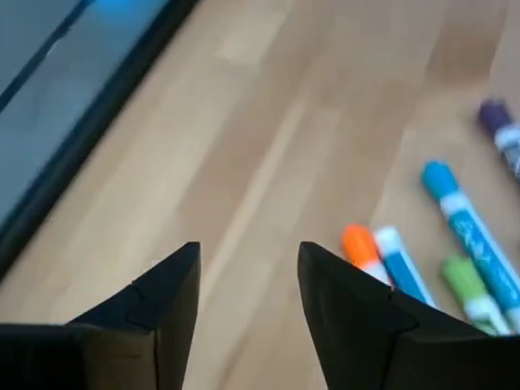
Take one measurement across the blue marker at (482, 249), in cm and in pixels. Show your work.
Real size ≈ 1.8 cm
Endpoints: (471, 257), (495, 241)
Size in pixels = sqrt((495 - 471)^2 + (257 - 241)^2) = 29 px
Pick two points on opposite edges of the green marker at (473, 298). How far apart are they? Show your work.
Real size ≈ 1.7 cm
Endpoints: (461, 306), (486, 291)
Size in pixels = sqrt((486 - 461)^2 + (306 - 291)^2) = 29 px
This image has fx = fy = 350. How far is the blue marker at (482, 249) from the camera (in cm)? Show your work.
Depth = focal length * real size / size in pixels = 350 * 1.8 / 29 = 21.7 cm
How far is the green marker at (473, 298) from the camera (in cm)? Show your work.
Depth = focal length * real size / size in pixels = 350 * 1.7 / 29 = 20.5 cm
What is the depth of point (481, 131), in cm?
27.4
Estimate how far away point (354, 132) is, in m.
0.290
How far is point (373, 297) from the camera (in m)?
0.069
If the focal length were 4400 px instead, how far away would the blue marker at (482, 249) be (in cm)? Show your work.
Depth = focal length * real size / size in pixels = 4400 * 1.8 / 29 = 273.1 cm
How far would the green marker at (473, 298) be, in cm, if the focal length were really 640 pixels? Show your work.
Depth = focal length * real size / size in pixels = 640 * 1.7 / 29 = 37.5 cm
